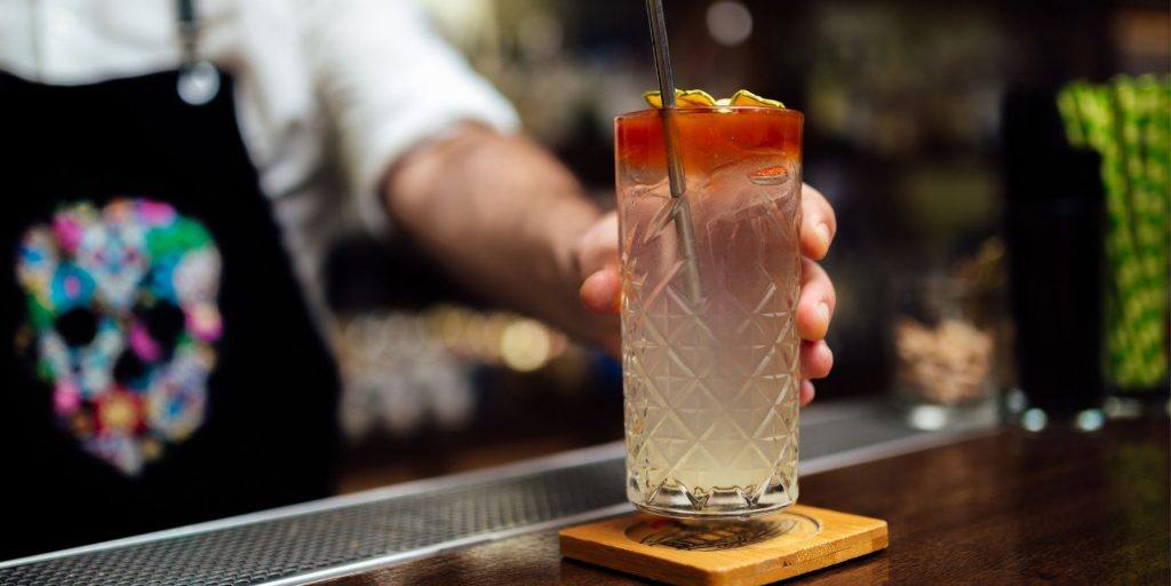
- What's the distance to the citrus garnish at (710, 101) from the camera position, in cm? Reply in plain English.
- Its depth is about 64.8 centimetres.
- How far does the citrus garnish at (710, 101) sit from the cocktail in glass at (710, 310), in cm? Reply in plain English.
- Looks like 7.9 centimetres.
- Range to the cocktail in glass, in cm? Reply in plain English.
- 65.8 centimetres from the camera.
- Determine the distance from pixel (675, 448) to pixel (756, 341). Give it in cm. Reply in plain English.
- I get 5.1 centimetres.
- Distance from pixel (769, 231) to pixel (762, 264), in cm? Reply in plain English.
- Straight line: 1.3 centimetres.
